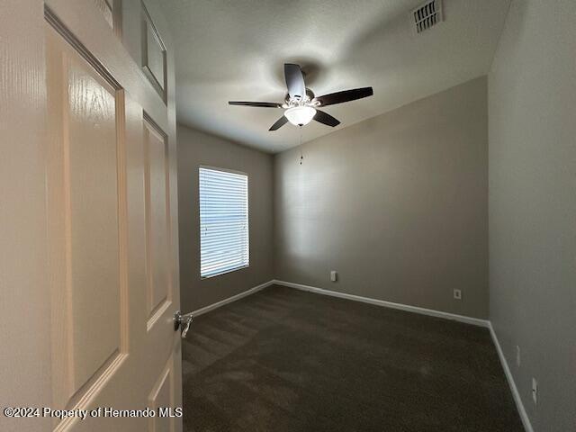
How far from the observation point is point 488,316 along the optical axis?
2779 mm

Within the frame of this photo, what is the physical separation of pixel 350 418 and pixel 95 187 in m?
1.96

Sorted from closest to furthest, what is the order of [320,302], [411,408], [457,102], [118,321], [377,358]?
1. [118,321]
2. [411,408]
3. [377,358]
4. [457,102]
5. [320,302]

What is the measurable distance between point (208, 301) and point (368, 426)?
2443mm

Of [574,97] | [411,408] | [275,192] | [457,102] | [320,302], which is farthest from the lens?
[275,192]

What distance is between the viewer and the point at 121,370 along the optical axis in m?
0.60

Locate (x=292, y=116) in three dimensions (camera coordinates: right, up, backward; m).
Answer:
(0.04, 0.89, -2.16)

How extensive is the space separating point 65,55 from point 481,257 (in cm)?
365

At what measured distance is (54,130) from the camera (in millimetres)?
409

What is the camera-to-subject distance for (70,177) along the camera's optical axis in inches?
17.7

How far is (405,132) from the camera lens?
325 centimetres

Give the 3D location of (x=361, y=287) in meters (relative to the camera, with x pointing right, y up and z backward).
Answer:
(1.11, -1.09, -3.67)

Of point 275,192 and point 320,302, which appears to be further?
point 275,192

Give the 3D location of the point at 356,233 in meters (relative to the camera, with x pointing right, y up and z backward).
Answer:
(1.05, -0.27, -3.70)

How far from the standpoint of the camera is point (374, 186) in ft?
11.5

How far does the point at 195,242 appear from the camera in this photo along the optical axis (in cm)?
322

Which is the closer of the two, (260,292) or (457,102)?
(457,102)

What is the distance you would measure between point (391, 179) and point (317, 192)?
46.6 inches

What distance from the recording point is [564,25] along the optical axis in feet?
3.49

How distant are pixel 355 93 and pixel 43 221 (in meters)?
2.14

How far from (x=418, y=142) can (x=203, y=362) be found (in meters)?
3.52

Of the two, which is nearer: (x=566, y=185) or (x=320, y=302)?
(x=566, y=185)

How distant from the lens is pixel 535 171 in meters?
1.38
